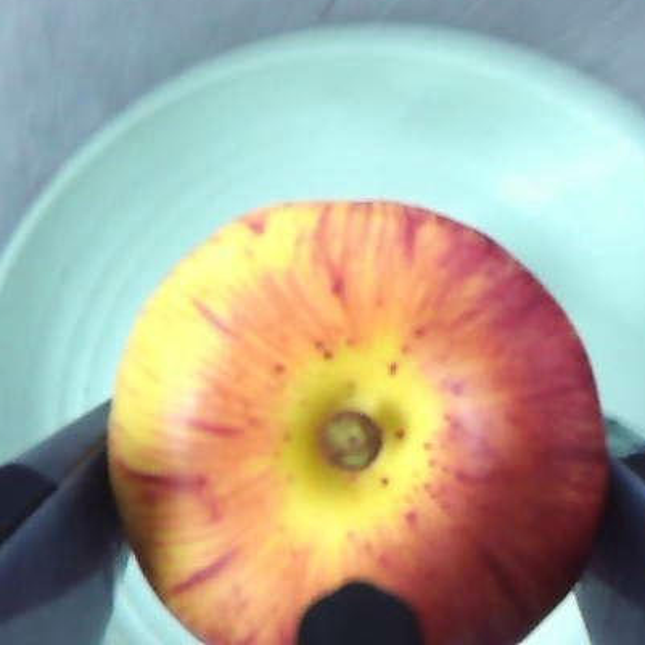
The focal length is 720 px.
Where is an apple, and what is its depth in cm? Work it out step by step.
Position in the image: (357, 399)
Edge pixels: (110, 424), (602, 421)
Span in pixels = √((602 - 110)² + (424 - 421)²) = 492 px
Physical span ≈ 6.8 cm
Depth = focal length · physical span / span in pixels = 720 · 6.8 / 492 = 10.0 cm
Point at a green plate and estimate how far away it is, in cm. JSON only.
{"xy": [465, 126], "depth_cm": 22.5}
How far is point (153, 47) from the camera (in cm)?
25.0
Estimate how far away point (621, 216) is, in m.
0.21
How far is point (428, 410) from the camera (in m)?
0.10
